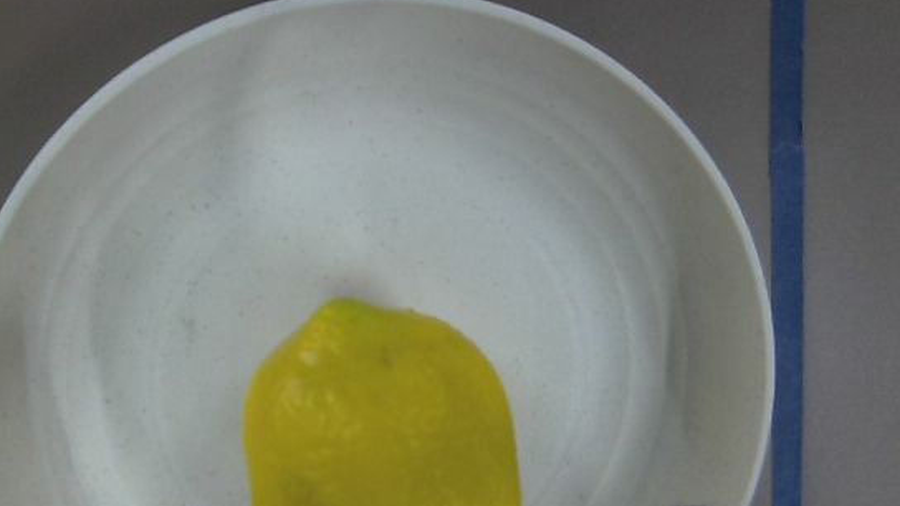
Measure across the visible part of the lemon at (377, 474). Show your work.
Actual size ≈ 5.4 cm
Edges: (250, 474), (517, 474)
Size in the image = 517 − 250 = 267 px
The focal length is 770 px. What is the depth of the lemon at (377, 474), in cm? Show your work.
Depth = focal length × actual size ÷ size in the image = 770 × 5.4 ÷ 267 = 15.6 cm
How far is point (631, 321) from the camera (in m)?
0.209
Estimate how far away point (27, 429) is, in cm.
18.7
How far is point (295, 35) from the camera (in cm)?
17.6
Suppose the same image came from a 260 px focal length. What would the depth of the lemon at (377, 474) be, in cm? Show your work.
Depth = focal length × actual size ÷ size in the image = 260 × 5.4 ÷ 267 = 5.3 cm
